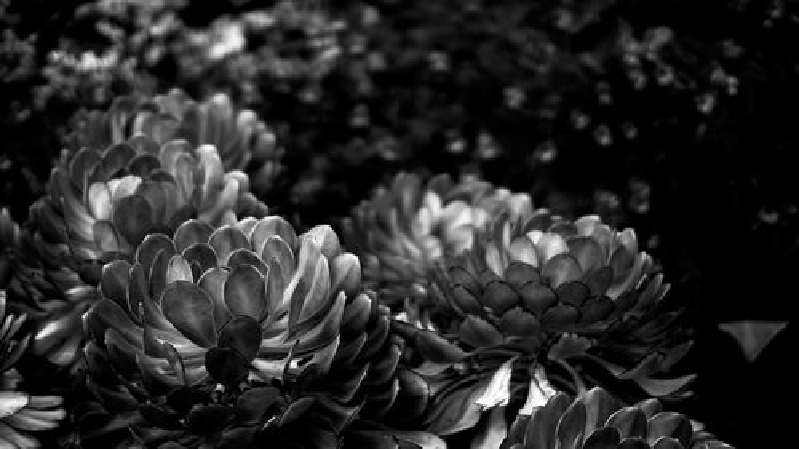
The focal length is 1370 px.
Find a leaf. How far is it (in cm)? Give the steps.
Position in the image: (753, 334)
Edges: (723, 331), (787, 325)
Size in pixels = sqrt((787 - 723)**2 + (331 - 325)**2) = 64 px
True size ~ 4.5 cm
Depth = focal length * true size / size in pixels = 1370 * 4.5 / 64 = 96.3 cm
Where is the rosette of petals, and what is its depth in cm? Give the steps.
Position in the image: (242, 337)
Edges: (88, 328), (398, 347)
Size in pixels = sqrt((398 - 88)**2 + (347 - 328)**2) = 311 px
True size ~ 16.4 cm
Depth = focal length * true size / size in pixels = 1370 * 16.4 / 311 = 72.2 cm
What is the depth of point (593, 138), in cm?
110.4
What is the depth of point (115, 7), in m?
1.09
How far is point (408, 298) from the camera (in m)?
0.84
